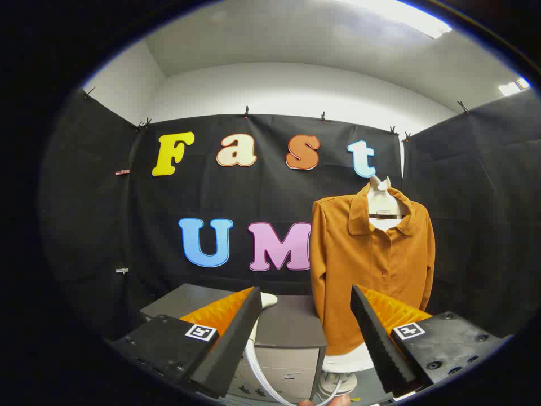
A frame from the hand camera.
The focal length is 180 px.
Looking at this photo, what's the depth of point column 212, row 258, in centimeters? I'd estimate 92.8 centimeters.
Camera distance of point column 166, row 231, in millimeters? Looks like 926 millimeters.
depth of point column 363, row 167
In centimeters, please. 102.7 centimeters, roughly.
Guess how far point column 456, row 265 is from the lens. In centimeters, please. Maybe 49.9 centimeters.
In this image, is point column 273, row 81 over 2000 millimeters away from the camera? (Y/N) N
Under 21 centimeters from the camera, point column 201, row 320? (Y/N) Y
